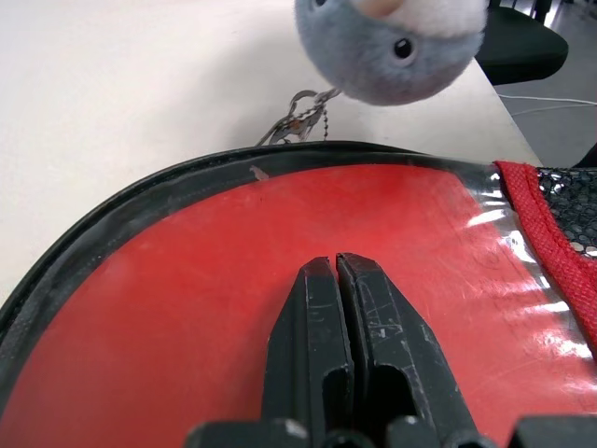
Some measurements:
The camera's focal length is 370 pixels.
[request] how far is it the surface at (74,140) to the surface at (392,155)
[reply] I'd say 15.6cm.
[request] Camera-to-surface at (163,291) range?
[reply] The surface at (163,291) sits about 10.5cm away.
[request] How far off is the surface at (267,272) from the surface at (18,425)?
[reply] 6.8cm or so.
